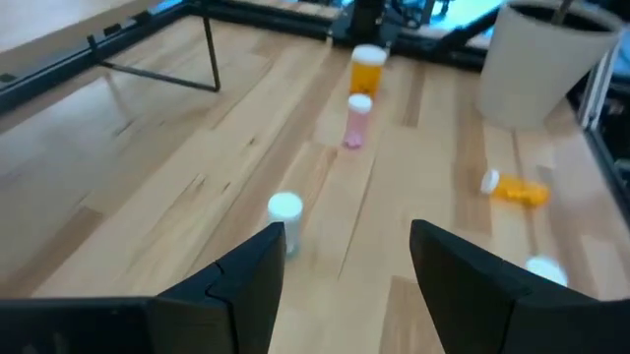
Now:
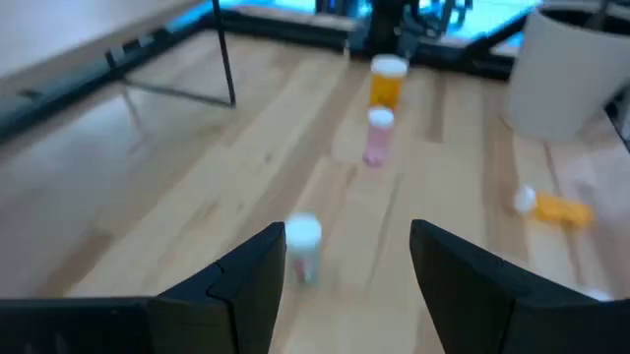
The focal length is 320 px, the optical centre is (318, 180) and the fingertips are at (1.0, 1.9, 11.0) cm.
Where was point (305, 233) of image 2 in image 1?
[288, 210]
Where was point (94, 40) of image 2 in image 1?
[76, 23]
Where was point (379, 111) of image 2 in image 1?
[359, 98]
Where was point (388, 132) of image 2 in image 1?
[367, 118]
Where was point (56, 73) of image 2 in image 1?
[36, 56]
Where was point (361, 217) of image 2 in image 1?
[340, 196]
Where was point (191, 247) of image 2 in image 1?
[179, 223]
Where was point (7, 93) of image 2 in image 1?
out of view
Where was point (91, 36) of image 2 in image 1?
[72, 19]
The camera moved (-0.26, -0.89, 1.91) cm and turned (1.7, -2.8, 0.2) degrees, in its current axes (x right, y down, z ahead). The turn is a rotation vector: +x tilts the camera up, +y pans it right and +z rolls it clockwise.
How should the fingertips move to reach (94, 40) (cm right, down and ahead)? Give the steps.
In image 1: (76, 23)
Lens distortion: small
Without the rotation = (76, 23) rotated by (-1.7, 2.8, -0.2) degrees = (102, 41)
Shift in x = 102 - 94 = 8 px, too small to triangulate
Depth by eye ≈ 24.0 cm
Right of the camera ≈ -17.1 cm
Down from the camera ≈ -10.6 cm
From the fingertips = (right, down, depth) - fingertips = (-17.1, -10.6, 24.0) - (1.0, 1.9, 11.0) = (-18.1, -12.5, 13.0) cm
If I closed now, would that point be between the fingertips? no
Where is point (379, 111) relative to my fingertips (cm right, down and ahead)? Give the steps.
In image 1: (359, 98)
Lens distortion: small
Without the rotation = (359, 98) rotated by (-1.7, 2.8, -0.2) degrees = (374, 107)
Shift in x = 374 - 379 = -5 px, too small to triangulate
Depth by eye ≈ 33.7 cm
Right of the camera = (x - centre x) · depth / focal length = (379 - 318) · 33.7 / 320 = 6.4 cm
Down from the camera = (y - centre y) · depth / focal length = (111 - 180) · 33.7 / 320 = -7.3 cm
From the fingertips = (right, down, depth) - fingertips = (6.4, -7.3, 33.7) - (1.0, 1.9, 11.0) = (5.4, -9.2, 22.7) cm
If I closed now, would that point be between the fingertips? no
